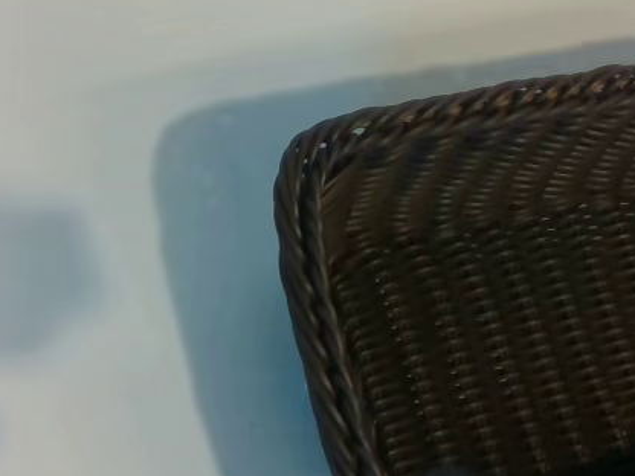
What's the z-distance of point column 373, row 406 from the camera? 254 mm.
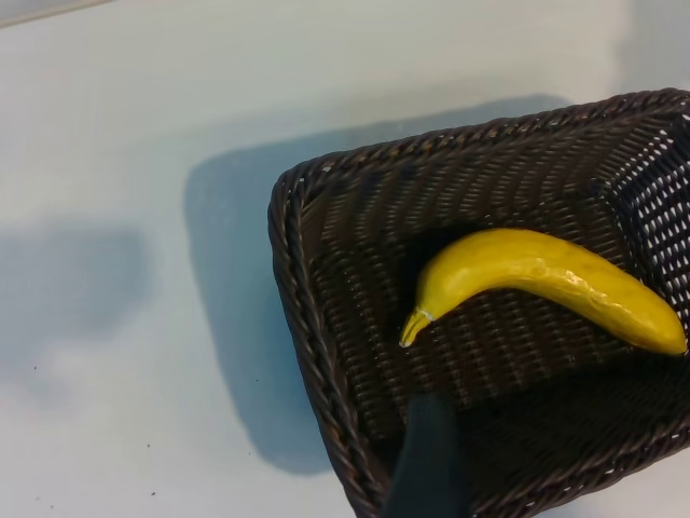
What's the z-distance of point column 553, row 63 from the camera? 348 mm.
